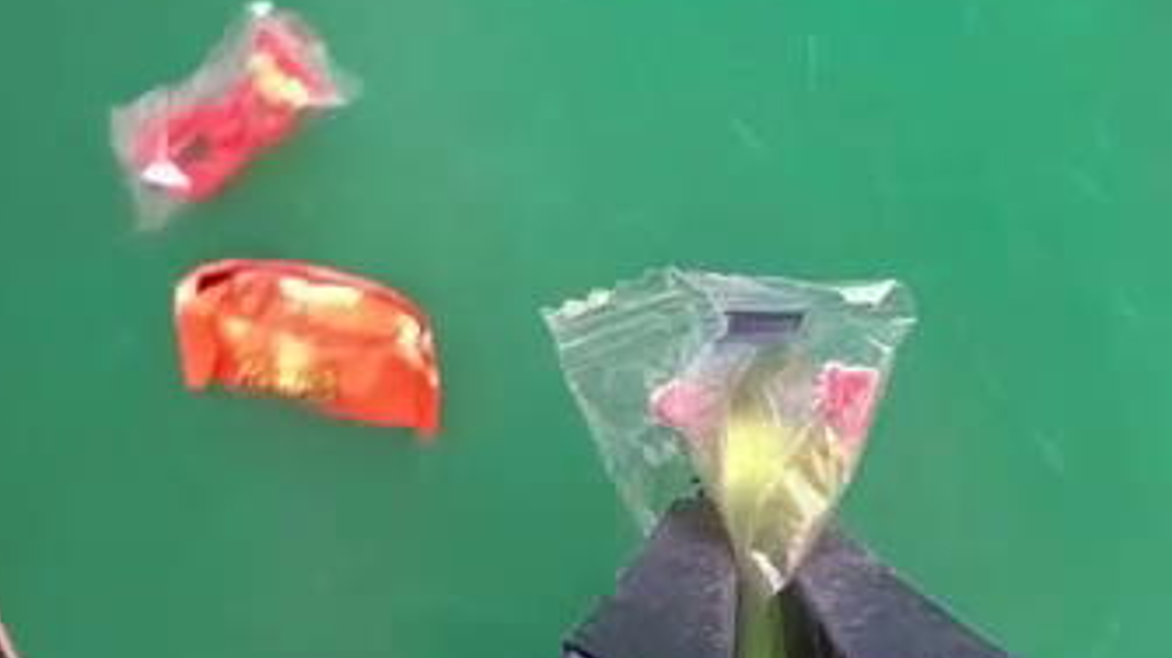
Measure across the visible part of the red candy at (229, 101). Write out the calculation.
Physical size ≈ 6.6 cm
Edge pixels: (126, 173), (318, 39)
Size in pixels = √((318 - 126)² + (173 - 39)²) = 234 px
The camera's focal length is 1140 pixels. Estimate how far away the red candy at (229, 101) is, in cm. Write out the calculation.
Distance = focal length · physical size / size in pixels = 1140 · 6.6 / 234 = 32.2 cm
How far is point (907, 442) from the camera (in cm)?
34.3
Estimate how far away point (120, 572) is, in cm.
33.3
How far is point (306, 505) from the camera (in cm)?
33.5
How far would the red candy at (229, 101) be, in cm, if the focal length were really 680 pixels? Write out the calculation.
Distance = focal length · physical size / size in pixels = 680 · 6.6 / 234 = 19.2 cm
